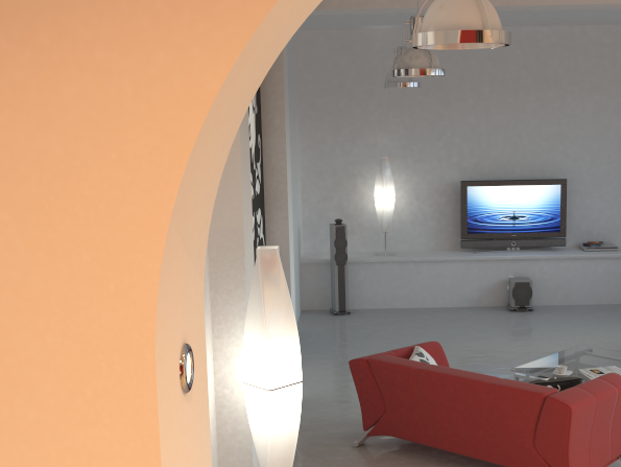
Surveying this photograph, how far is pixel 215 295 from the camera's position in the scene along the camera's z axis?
5138mm

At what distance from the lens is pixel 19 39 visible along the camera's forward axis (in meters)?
1.62

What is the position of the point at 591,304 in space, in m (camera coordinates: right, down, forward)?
(3.56, 0.90, 11.52)

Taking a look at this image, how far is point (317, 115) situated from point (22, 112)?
1050 centimetres

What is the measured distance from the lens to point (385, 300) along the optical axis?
1168cm

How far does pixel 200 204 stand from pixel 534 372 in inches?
243

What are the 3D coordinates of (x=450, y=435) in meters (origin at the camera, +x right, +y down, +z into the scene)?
(0.95, 1.37, 6.20)

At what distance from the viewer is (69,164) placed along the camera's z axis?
1638 millimetres

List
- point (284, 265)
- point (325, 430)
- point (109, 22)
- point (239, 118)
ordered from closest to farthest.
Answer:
point (109, 22), point (239, 118), point (325, 430), point (284, 265)

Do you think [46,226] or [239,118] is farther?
[239,118]

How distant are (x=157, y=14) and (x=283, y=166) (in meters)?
6.24

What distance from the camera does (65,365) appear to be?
1.69 m

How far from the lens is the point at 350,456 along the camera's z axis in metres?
6.68

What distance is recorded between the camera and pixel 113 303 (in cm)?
167

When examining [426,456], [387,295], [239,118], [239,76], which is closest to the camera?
[239,76]

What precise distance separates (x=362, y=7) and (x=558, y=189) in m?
5.10

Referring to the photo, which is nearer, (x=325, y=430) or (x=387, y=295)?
(x=325, y=430)

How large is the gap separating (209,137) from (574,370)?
21.3 feet

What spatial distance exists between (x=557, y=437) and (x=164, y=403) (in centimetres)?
434

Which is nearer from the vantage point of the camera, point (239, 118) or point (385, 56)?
point (239, 118)

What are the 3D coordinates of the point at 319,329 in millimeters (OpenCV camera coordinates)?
(111, 1109, 10669)

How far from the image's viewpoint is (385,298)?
38.3 ft

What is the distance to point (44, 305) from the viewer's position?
65.9 inches
